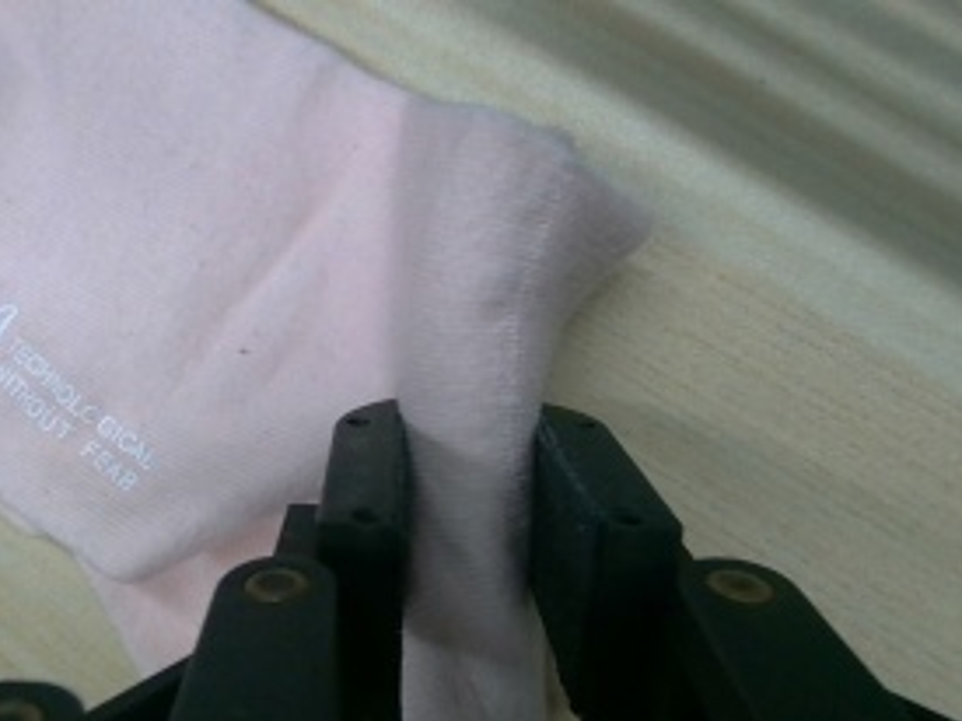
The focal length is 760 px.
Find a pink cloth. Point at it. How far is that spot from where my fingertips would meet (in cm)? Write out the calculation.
Where the fingertips would meet: pixel (457, 463), depth ≈ 11.2 cm
Pink cloth: pixel (82, 236), depth ≈ 12.3 cm
Ahead = object depth - fingertip depth = 12.3 - 11.2 = 1.1 cm
Right of the fingertips ≈ -6.0 cm
Down from the fingertips ≈ -3.6 cm
Total distance = √(ahead² + right² + down²) = √(1.1² + (-6.0)² + (-3.6)²) = 7.1 cm
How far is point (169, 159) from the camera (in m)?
0.120
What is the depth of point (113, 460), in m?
0.123
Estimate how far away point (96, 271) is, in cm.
12.3
